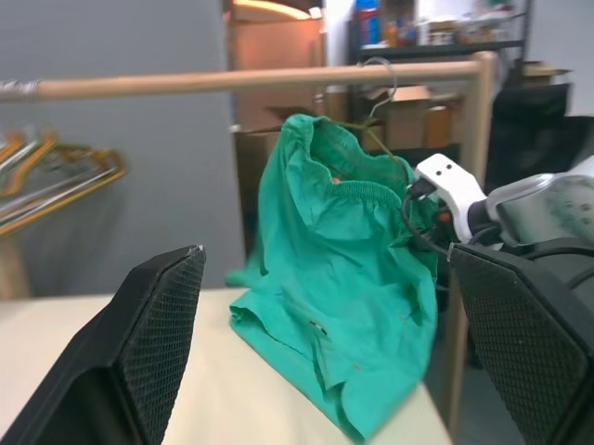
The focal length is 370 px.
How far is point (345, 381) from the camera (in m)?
0.367
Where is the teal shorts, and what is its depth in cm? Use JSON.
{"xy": [342, 269], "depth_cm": 52.7}
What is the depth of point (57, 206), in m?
0.573
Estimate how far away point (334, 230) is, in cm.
52.9
